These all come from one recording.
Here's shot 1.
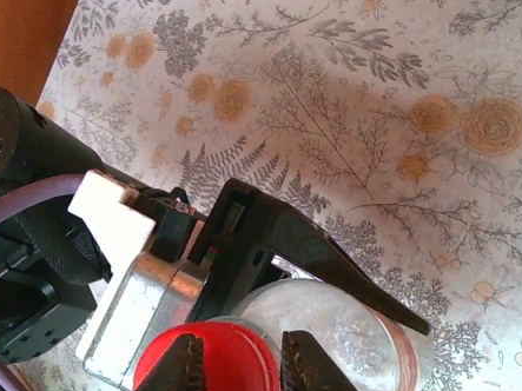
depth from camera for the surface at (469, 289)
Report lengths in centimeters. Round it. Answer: 30 centimetres
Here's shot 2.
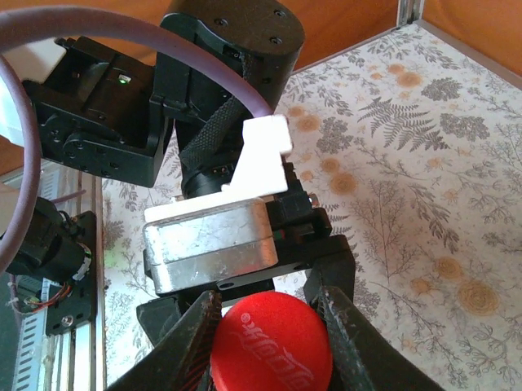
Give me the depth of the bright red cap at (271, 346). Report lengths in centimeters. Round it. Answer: 7 centimetres
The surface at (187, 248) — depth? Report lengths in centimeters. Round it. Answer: 10 centimetres
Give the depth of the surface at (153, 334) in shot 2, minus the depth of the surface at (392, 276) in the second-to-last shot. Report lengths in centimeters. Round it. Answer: -18 centimetres
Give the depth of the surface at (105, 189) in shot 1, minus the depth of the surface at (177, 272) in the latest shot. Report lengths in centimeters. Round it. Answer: 5 centimetres
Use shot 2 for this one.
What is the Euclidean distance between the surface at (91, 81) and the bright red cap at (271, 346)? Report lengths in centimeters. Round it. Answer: 18 centimetres
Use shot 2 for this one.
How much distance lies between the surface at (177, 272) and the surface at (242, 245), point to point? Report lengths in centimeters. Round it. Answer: 2 centimetres
